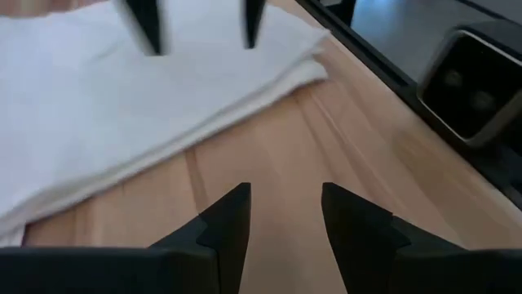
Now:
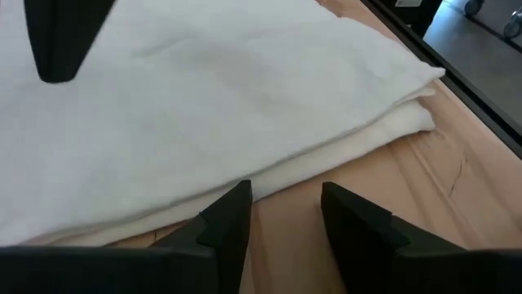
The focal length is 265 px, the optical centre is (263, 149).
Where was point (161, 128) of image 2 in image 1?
[126, 127]
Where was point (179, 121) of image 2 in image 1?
[138, 120]
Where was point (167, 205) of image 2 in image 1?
[138, 175]
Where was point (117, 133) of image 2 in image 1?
[94, 136]
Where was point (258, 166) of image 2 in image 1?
[199, 139]
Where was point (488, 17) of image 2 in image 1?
out of view
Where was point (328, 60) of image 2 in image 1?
[248, 55]
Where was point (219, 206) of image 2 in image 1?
on the gripper
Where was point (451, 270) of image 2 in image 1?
on the gripper
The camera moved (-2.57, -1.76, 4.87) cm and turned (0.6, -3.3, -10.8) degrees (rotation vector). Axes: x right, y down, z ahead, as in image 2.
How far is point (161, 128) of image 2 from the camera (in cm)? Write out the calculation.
Same point in image 1: (126, 127)
Lens distortion: small
With the camera's turn undone = (126, 127) rotated by (-0.6, 3.3, 10.8) degrees = (151, 107)
Shift in y = 107 − 128 = -21 px
Pixels from centre = 107 − 149 = -42 px
Depth = (focal length × move down − pixels from centre × move ahead) ÷ shift = (265 × (-1.76) − (-42) × 4.87) ÷ (-21) = (-466.4 − (-204.54)) ÷ (-21) = -261.86 ÷ (-21) = 12.5 cm
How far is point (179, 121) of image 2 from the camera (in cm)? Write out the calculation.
Same point in image 1: (138, 120)
Lens distortion: small
With the camera's turn undone = (138, 120) rotated by (-0.6, 3.3, 10.8) degrees = (163, 103)
Shift in y = 103 − 121 = -18 px
Pixels from centre = 103 − 149 = -46 px
Depth = (focal length × move down − pixels from centre × move ahead) ÷ shift = (265 × (-1.76) − (-46) × 4.87) ÷ (-18) = (-466.4 − (-224.02)) ÷ (-18) = -242.38 ÷ (-18) = 13.5 cm
